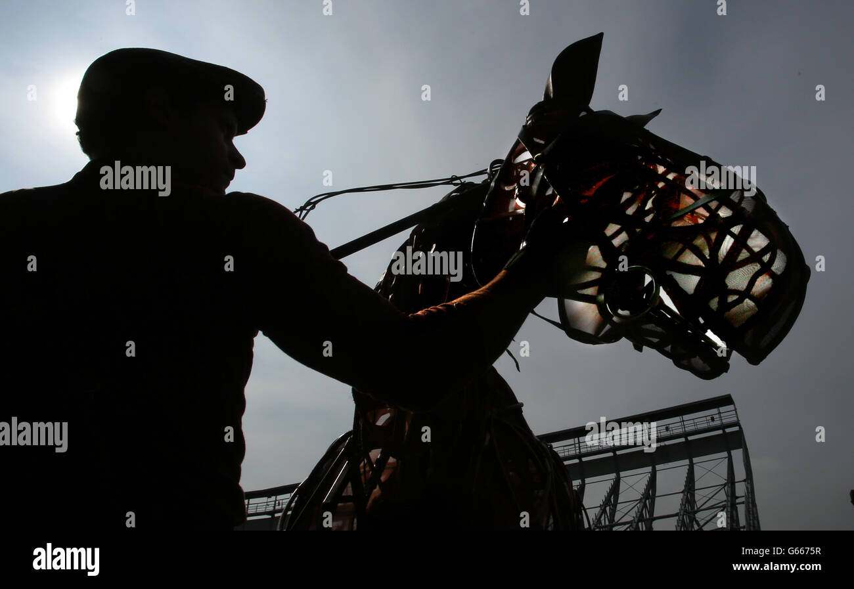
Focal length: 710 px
### From this vantage point, how far off is the flat cap in centimetres? Tell me briefly.
It's roughly 102.4 cm from the lens.

### Need the flat cap's length. Answer in centimetres. Tell me briefly.
That's around 26.0 cm.

